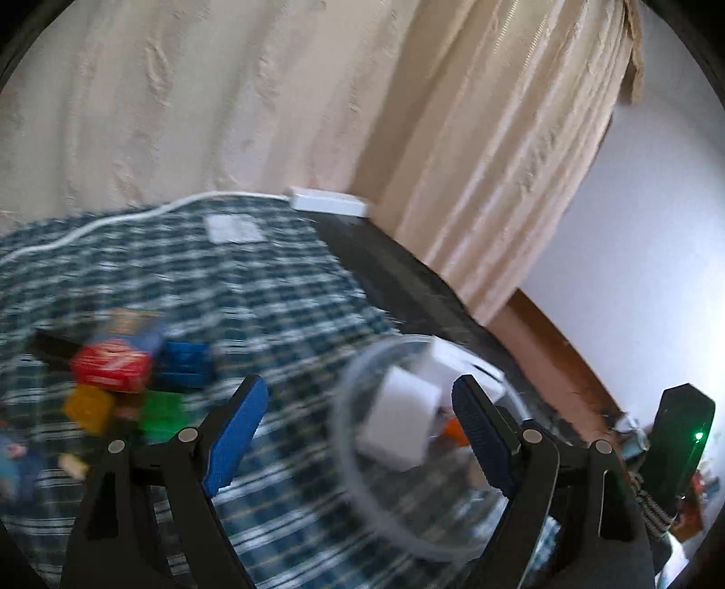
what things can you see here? there are colorful blocks, a clear round container with white items in it, a checked cloth, a white cable, curtains and a black gripper.
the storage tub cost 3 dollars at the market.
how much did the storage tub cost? 3 dollars
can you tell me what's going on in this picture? a black gripper with blue pads is held over a surface covered in checked cloth, with colorful blocks on one side, a clear round container holding white items on the other, and pale curtains behind.
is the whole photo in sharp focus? no, it's rather soft and blurry
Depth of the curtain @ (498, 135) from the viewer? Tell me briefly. Along the camera's viewing axis, the curtain @ (498, 135) is 463mm out.
